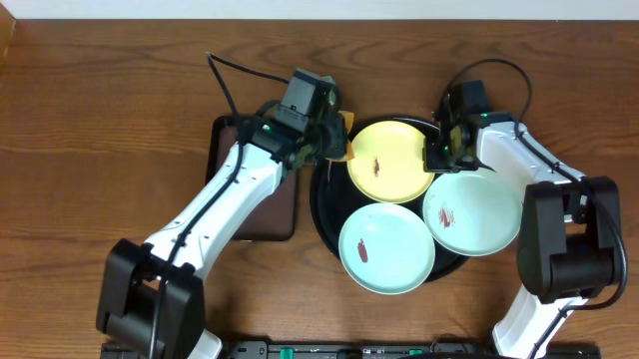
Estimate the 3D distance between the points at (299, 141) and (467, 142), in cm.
27.9
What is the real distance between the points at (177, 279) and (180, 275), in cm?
0.5
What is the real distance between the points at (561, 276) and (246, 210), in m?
0.35
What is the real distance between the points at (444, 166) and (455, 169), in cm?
2.2
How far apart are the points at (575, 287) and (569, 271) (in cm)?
2.4
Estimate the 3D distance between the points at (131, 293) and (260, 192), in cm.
17.3
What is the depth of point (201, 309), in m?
0.46
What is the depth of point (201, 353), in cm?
62.3
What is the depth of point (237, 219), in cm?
50.3
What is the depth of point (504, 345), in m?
0.66
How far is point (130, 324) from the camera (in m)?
0.45
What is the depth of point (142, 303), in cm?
46.1
